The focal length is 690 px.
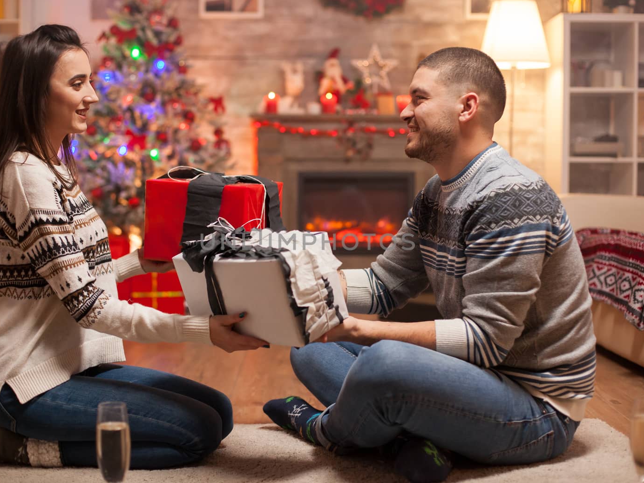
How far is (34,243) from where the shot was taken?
1.47 meters

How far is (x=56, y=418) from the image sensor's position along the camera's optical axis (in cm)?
153

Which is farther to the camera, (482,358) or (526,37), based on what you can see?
(526,37)

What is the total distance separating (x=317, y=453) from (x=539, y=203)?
0.81m

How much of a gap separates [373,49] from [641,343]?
2918 mm

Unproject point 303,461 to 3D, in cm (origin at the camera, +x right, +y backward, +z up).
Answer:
(-4, -167, -53)

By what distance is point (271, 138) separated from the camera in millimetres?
4765

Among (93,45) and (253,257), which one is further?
(93,45)

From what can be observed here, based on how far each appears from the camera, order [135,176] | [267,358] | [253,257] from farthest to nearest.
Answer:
1. [135,176]
2. [267,358]
3. [253,257]

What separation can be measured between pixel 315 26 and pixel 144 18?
121 cm

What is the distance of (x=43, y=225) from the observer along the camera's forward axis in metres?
1.46

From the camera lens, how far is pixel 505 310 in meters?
1.39

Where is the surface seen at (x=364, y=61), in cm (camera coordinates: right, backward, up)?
(29, -479, 124)

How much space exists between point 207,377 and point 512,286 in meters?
1.52

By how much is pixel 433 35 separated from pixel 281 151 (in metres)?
1.35

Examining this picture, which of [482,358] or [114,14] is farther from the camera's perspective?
[114,14]

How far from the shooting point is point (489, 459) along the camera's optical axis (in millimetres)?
1528

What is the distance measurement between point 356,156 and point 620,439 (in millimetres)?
3241

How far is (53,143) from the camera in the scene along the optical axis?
1674mm

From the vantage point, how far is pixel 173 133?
14.1 ft

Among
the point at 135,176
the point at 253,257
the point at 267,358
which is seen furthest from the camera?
the point at 135,176

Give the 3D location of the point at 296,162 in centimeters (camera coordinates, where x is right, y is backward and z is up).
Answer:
(-18, -486, 55)

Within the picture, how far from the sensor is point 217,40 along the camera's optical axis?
15.9 ft
